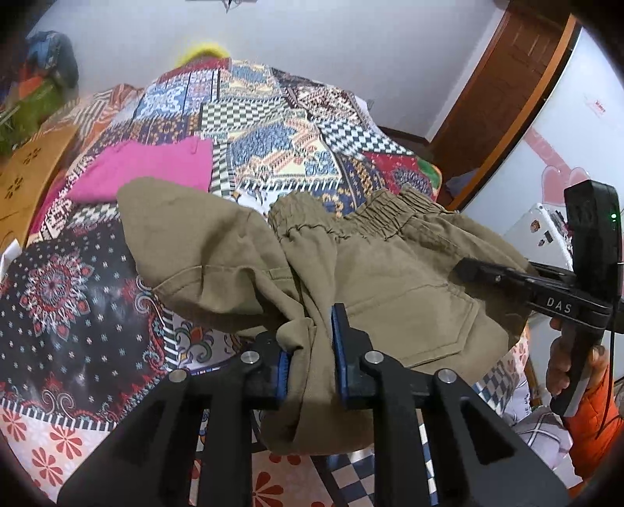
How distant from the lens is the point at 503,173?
3.169 ft

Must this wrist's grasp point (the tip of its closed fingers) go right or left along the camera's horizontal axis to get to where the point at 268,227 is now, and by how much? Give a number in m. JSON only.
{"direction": "left", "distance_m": 0.027}

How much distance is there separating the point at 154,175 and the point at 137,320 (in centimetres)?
21.8

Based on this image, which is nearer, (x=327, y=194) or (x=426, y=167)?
(x=327, y=194)

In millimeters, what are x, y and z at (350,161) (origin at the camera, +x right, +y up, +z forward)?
(60, 149, 373)

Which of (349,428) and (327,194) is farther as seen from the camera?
(327,194)

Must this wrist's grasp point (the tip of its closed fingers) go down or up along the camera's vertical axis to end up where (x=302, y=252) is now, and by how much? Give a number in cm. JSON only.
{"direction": "up", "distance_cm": 3.4}

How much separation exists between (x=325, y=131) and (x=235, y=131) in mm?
187

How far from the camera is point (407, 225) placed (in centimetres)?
22.1

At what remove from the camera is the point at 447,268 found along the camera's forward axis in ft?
0.60

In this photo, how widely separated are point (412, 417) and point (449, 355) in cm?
8.2

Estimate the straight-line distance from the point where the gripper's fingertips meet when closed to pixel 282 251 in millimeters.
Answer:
39

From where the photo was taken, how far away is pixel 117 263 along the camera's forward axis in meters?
0.18

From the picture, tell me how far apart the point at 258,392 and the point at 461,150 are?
2.29 m

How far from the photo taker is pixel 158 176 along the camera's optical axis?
28.1 cm

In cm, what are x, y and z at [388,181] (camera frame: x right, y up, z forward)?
(13.3, 12.4, 39.9)

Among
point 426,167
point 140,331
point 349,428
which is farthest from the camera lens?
point 426,167

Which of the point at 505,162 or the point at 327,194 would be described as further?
the point at 505,162

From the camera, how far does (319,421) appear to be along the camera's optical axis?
0.08 meters

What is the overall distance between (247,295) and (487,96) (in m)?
2.31

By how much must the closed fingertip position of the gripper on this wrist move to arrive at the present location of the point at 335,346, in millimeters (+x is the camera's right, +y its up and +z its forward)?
(9, -2, -42)

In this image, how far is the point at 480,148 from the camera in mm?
1499

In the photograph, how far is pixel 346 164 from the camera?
363 mm

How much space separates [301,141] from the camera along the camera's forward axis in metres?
0.36

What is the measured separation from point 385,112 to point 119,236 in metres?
2.10

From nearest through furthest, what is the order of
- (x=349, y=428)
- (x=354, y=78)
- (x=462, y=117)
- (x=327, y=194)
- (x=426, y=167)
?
1. (x=349, y=428)
2. (x=327, y=194)
3. (x=426, y=167)
4. (x=354, y=78)
5. (x=462, y=117)

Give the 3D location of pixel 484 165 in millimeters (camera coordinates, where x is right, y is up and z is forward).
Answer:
(971, 489, 1038)
